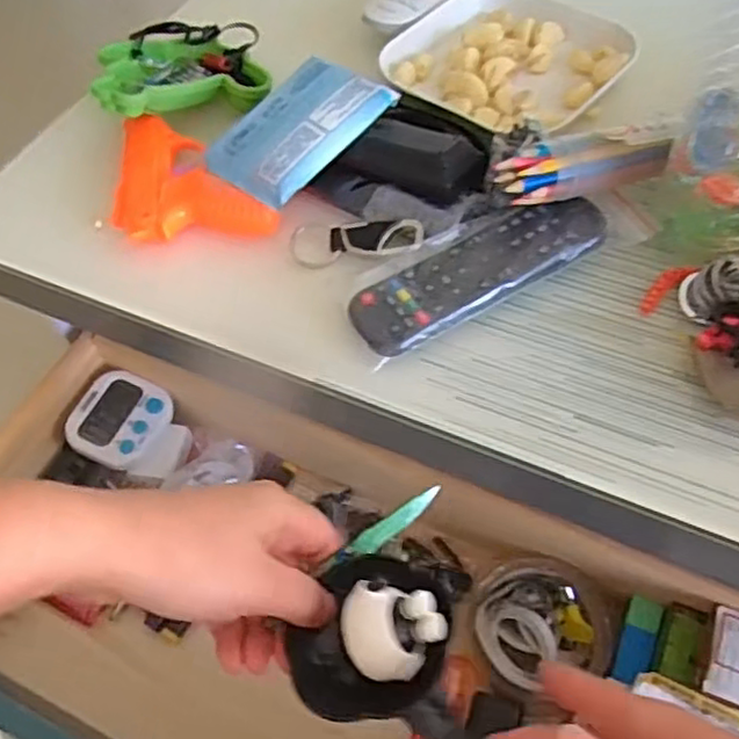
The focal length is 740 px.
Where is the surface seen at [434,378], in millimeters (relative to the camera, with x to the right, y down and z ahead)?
(34, 5, 386)

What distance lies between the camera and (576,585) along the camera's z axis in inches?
19.54

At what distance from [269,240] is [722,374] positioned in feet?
0.84

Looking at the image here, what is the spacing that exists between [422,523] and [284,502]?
0.26 m

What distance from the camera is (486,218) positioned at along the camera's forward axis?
1.383 feet

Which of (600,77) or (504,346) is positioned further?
(600,77)

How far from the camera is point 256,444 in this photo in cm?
59.3

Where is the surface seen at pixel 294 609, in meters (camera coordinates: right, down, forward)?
(-0.030, 0.096, 0.298)

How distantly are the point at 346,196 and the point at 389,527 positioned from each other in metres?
0.21

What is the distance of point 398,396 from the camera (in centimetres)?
38.8

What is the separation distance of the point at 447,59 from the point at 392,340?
0.814 ft

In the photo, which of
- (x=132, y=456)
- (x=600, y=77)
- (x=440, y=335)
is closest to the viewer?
(x=440, y=335)

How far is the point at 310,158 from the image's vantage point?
427 millimetres

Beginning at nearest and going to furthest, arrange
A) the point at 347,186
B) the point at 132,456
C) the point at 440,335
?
the point at 440,335 < the point at 347,186 < the point at 132,456

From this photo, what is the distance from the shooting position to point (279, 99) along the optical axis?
1.489ft

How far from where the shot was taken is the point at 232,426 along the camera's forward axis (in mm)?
597

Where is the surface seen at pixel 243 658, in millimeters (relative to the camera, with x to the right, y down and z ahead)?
(-53, 121, 313)

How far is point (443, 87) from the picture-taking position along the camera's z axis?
501 millimetres

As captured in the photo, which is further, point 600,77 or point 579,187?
point 600,77

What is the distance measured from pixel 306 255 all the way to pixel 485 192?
0.11 meters

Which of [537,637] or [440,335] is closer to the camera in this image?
[440,335]

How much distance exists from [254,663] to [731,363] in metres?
0.26

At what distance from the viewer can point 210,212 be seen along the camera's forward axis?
43.7 cm
